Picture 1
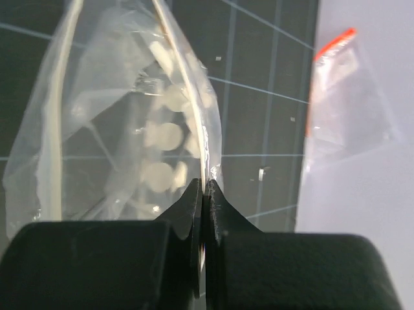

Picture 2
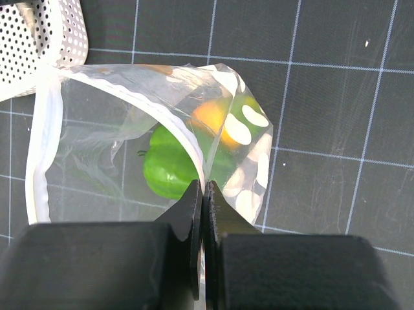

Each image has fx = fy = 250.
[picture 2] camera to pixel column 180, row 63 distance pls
The distance from the camera to pixel column 180, row 63 is 34.2 cm.
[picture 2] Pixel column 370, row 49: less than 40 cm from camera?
yes
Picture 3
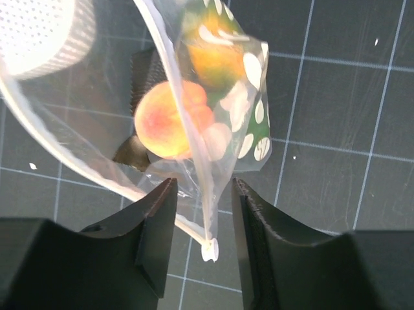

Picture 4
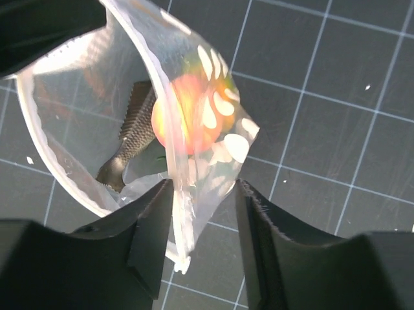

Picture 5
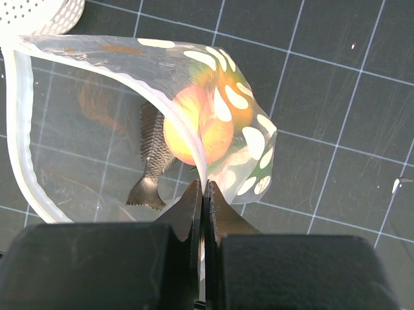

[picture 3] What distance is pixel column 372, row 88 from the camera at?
From the look of it, pixel column 372, row 88 is 31.2 cm from the camera.
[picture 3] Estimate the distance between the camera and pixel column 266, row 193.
The z-distance from the camera to pixel column 266, row 193 is 33.8 cm.
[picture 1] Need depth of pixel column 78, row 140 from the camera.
Relative to the camera, pixel column 78, row 140 sits at a depth of 25.5 cm.
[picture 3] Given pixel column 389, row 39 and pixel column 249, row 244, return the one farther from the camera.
Of pixel column 389, row 39 and pixel column 249, row 244, the camera is farther from pixel column 389, row 39.
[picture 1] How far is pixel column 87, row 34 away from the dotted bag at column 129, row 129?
The 3D distance between pixel column 87, row 34 and the dotted bag at column 129, row 129 comes to 10.2 cm.
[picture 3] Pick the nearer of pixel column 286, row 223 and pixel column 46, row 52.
For pixel column 286, row 223 versus pixel column 46, row 52, closer to the camera is pixel column 286, row 223.
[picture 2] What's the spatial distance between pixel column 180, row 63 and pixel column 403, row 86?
The 3D distance between pixel column 180, row 63 and pixel column 403, row 86 comes to 27.3 cm.
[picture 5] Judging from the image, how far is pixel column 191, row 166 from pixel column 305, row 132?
The real-world distance between pixel column 191, row 166 and pixel column 305, row 132 is approximately 17.0 cm.
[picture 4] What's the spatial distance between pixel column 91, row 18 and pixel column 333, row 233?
The real-world distance between pixel column 91, row 18 and pixel column 333, row 233 is approximately 37.9 cm.
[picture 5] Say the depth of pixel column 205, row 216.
Looking through the camera, pixel column 205, row 216 is about 9.0 cm away.
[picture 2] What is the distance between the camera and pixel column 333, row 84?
Along the camera's viewing axis, pixel column 333, row 84 is 30.7 cm out.
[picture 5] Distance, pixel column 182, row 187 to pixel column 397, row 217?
Going straight from pixel column 182, row 187 to pixel column 397, row 217 covers 32.4 cm.
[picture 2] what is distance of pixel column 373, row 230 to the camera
The distance between the lens and pixel column 373, row 230 is 31.6 cm.
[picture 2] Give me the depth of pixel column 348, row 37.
The depth of pixel column 348, row 37 is 29.8 cm.
